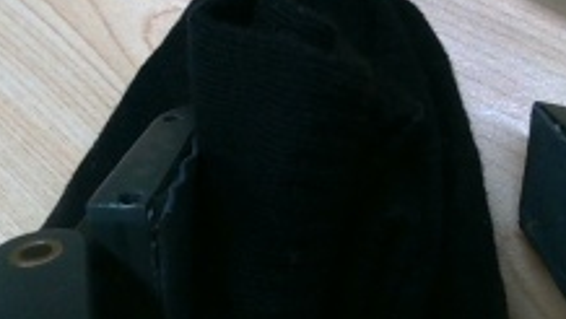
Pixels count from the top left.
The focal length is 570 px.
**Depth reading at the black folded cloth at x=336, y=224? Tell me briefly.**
About 3.3 inches.

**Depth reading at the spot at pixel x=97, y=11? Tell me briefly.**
About 5.9 inches.

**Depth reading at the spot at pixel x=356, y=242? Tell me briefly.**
About 3.4 inches.

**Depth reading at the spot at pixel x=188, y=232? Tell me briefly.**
About 3.3 inches.

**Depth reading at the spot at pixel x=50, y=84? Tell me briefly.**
About 5.9 inches.

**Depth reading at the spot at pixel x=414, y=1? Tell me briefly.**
About 4.8 inches.

